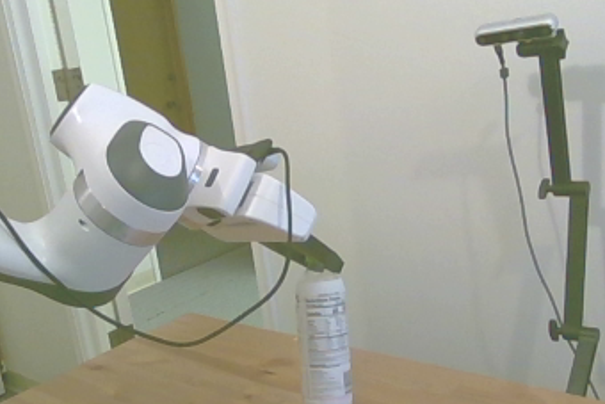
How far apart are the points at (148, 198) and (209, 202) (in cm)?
9.9
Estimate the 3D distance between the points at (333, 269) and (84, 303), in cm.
29.2
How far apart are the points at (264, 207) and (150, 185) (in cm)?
12.8
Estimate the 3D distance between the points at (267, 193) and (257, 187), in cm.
1.2
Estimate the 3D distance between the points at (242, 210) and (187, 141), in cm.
9.6
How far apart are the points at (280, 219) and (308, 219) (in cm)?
3.2
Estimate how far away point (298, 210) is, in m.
0.71
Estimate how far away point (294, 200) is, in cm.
70.5
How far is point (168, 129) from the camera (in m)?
0.70
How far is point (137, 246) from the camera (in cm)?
63.7
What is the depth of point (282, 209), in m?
0.70
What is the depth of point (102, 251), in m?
0.63
